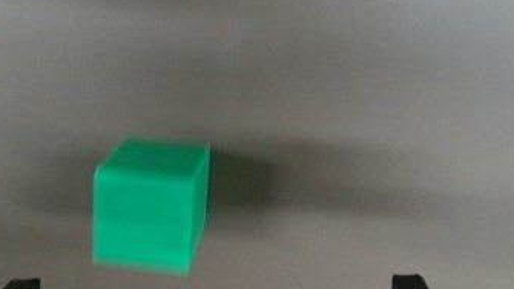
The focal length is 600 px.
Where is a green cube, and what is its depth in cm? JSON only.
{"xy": [152, 183], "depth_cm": 20.2}
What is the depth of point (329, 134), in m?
0.227
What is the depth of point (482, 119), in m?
0.221
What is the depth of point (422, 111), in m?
0.222
